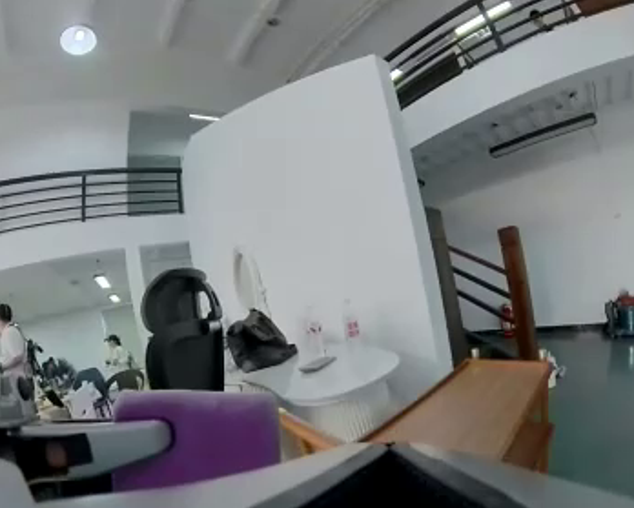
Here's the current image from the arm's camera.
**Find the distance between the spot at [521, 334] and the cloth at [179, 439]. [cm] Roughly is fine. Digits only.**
229

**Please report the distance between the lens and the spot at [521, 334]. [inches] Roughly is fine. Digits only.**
66

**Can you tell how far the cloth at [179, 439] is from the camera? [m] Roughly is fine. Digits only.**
0.17

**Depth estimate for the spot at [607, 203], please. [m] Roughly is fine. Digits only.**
1.88

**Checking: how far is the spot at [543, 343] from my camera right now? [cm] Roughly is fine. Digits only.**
210

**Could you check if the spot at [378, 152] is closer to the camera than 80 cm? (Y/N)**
N

